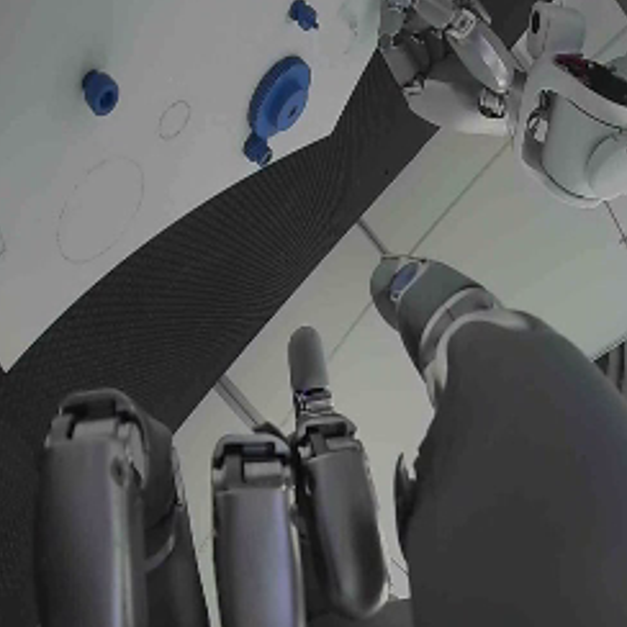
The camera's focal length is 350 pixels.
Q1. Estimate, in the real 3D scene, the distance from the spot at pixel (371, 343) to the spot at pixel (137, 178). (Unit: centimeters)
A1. 90.9 centimeters.

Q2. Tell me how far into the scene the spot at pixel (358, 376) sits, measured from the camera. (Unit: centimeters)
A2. 108.0 centimeters.

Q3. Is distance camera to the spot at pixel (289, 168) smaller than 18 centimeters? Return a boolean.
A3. False

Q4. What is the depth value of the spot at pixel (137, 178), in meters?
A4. 0.207 meters.

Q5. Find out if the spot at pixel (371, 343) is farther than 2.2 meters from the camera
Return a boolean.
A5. False

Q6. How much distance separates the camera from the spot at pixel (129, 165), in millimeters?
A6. 195 millimeters.

